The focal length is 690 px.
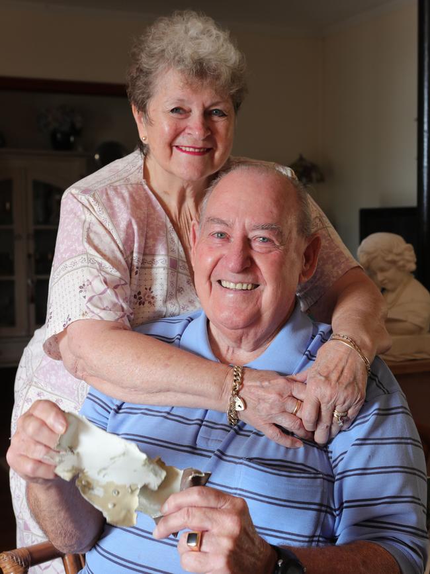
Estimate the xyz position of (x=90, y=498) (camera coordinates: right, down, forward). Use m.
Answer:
(-0.18, 0.31, 1.00)

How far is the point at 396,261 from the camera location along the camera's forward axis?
2.67 meters

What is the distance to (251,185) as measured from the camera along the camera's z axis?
54.8 inches

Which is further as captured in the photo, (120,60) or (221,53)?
(120,60)

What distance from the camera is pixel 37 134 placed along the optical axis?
290 inches

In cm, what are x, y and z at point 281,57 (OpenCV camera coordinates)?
(63, -217, 649)

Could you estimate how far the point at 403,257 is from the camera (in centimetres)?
267

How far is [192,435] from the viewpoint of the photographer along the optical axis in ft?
4.38

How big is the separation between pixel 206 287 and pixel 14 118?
6.47 m

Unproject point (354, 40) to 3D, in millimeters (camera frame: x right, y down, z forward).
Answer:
(1234, -2171, 6059)

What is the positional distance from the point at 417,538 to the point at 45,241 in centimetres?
630

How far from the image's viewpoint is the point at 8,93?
23.5ft

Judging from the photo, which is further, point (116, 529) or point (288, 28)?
point (288, 28)

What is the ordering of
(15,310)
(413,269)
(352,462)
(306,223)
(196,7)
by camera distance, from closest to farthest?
(352,462) → (306,223) → (413,269) → (196,7) → (15,310)

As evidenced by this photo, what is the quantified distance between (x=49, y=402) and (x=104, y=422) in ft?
1.49

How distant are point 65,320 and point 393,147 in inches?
182

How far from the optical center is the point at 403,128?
5.44 meters

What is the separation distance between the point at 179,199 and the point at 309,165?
468 cm

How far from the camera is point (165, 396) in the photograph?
133 centimetres

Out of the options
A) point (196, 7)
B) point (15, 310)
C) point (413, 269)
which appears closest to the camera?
point (413, 269)

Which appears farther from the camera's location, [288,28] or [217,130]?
[288,28]

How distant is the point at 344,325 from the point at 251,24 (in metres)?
5.47

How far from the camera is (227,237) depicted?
4.56 ft
